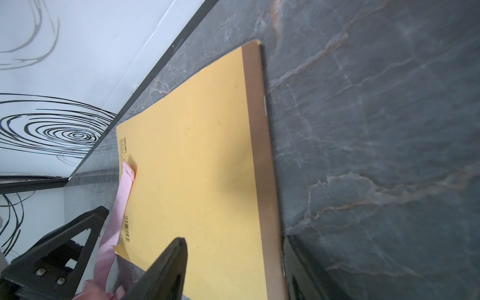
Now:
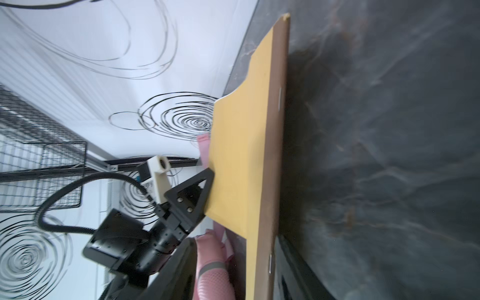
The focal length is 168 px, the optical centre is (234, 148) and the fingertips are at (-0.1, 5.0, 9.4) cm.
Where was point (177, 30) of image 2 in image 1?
[58, 29]
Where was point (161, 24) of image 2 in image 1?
[30, 15]
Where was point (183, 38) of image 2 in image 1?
[66, 38]
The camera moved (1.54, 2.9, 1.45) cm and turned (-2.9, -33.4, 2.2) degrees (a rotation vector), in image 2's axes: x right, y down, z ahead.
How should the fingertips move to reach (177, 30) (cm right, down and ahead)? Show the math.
Same point in image 1: (58, 29)
Lens distortion: small, but non-square pixels can throw off triangulation
Estimated depth ≈ 23.2 cm
Right of the camera ≈ -7.9 cm
Down from the camera ≈ -15.4 cm
From the fingertips = (right, down, depth) − fingertips = (-7.9, -15.4, 23.2) − (-0.1, 5.0, 9.4) = (-7.8, -20.4, 13.8) cm
Between the fingers? no
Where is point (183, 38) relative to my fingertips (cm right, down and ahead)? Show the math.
Same point in image 1: (66, 38)
Lens distortion: small
Without the rotation = (66, 38) rotated by (2.9, 33.4, -2.2) degrees = (195, 63)
Parallax in y = 63 − 38 = 25 px
Pixels from centre = 63 − 148 = -85 px
Depth = (focal length × move down − pixels from centre × move ahead) / parallax = (168 × 2.9 − (-85) × 1.45) / 25 = (487.2 − (-123.25)) / 25 = 610.45 / 25 = 24.4 cm
Right of the camera ≈ -7.4 cm
Down from the camera ≈ -15.1 cm
From the fingertips = (right, down, depth) − fingertips = (-7.4, -15.1, 24.4) − (-0.1, 5.0, 9.4) = (-7.3, -20.1, 15.0) cm
Between the fingers? no
